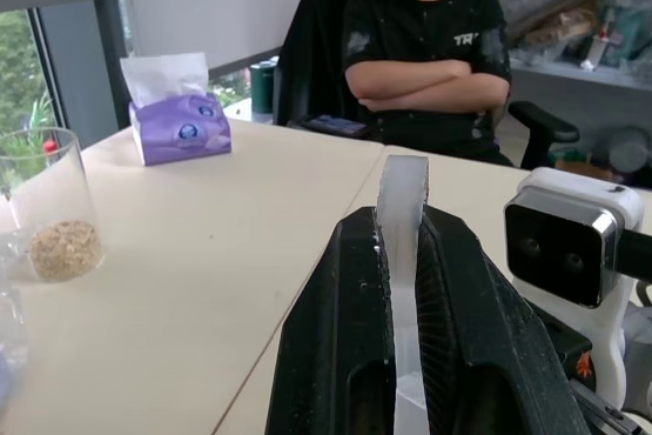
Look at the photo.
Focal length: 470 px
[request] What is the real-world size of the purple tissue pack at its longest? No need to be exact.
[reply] around 118 millimetres
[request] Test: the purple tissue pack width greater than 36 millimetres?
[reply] yep
